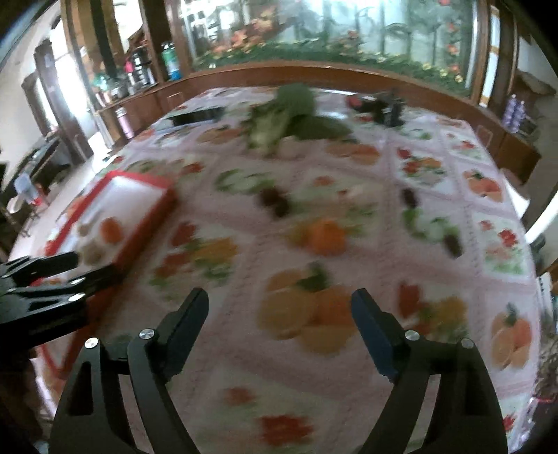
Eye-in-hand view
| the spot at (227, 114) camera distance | 0.418 meters |
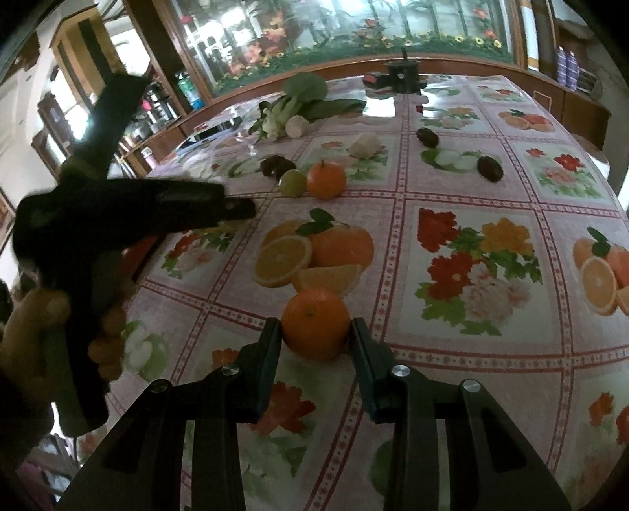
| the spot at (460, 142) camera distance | 0.203 meters |
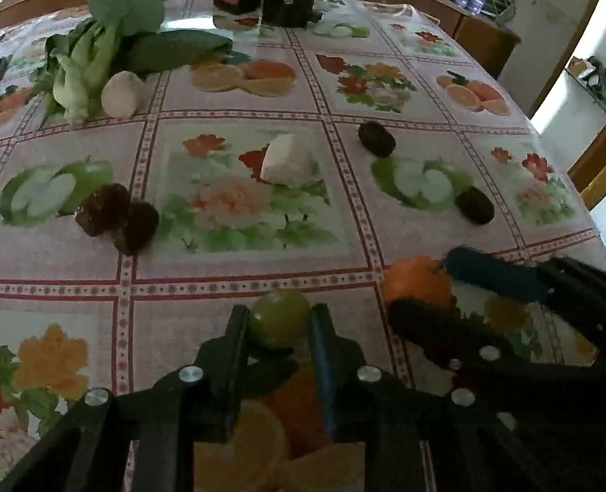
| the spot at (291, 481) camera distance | 0.099 meters |
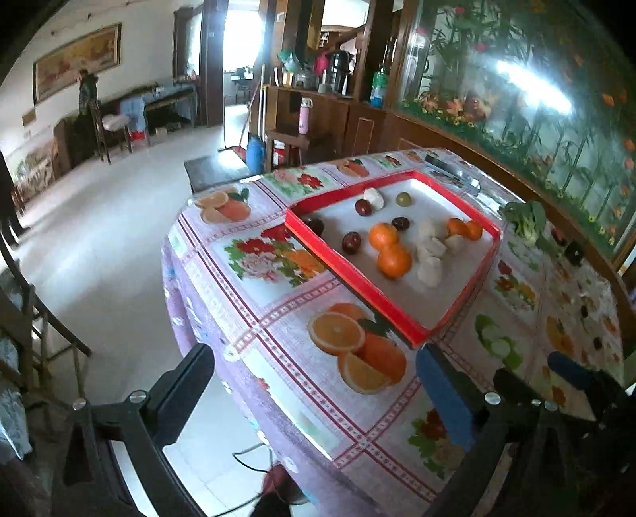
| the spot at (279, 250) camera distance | 0.260 meters |
